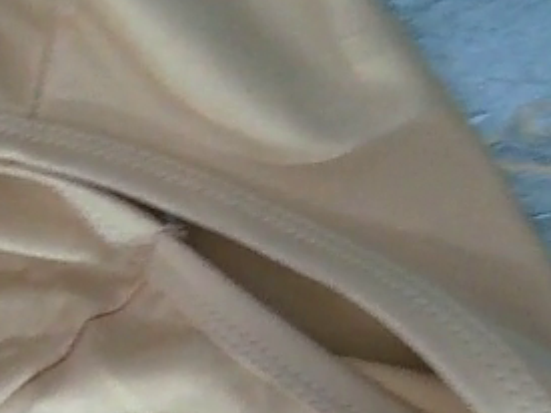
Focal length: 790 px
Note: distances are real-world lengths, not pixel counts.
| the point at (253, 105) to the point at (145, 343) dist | 6.4 cm. |
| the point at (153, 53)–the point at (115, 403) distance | 8.6 cm. |
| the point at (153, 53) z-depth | 18.8 cm. |
